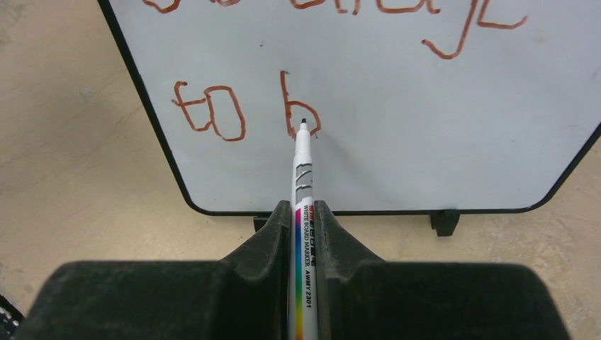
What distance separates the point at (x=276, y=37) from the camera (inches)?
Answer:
6.4
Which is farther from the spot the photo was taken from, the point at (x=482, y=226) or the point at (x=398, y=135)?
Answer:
point at (x=482, y=226)
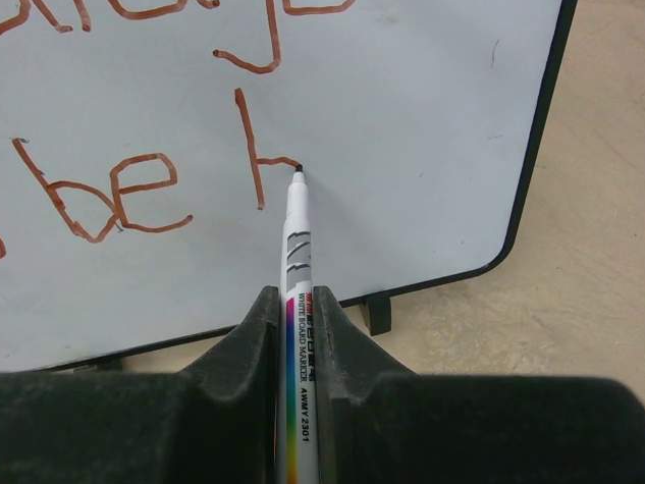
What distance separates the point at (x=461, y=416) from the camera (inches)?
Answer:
1.3
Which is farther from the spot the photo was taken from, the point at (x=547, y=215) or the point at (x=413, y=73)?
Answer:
point at (x=547, y=215)
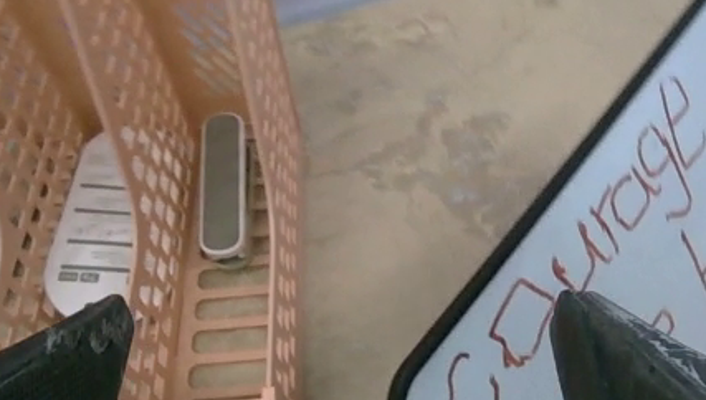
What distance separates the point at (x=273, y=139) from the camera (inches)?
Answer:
17.1
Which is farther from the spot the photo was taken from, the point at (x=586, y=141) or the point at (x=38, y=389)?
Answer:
point at (x=586, y=141)
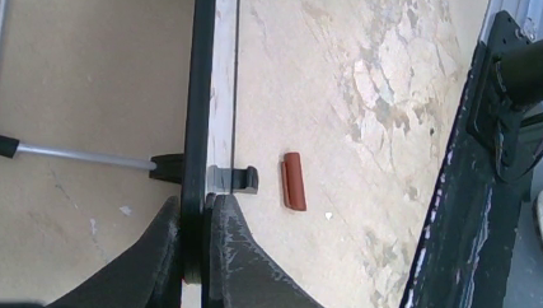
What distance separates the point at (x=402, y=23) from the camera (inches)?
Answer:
21.3
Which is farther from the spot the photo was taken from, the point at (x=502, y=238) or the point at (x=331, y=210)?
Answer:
point at (x=502, y=238)
